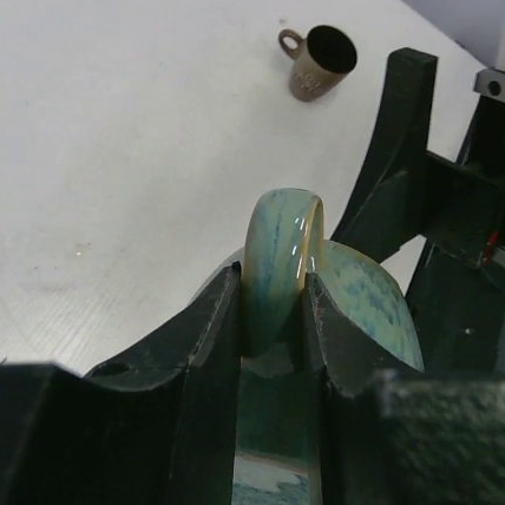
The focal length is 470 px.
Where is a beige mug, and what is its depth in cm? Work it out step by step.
Position in the image: (326, 57)
Endpoints: (313, 28), (327, 91)
Apparent span = √((327 − 313)² + (91 − 28)²) = 65 px
Real span ≈ 7.4 cm
Distance from the camera = focal length × real span ÷ apparent span = 470 × 7.4 ÷ 65 = 53.5 cm
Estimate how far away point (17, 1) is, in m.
0.504
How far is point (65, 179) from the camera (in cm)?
47.3
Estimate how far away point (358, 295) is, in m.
0.169
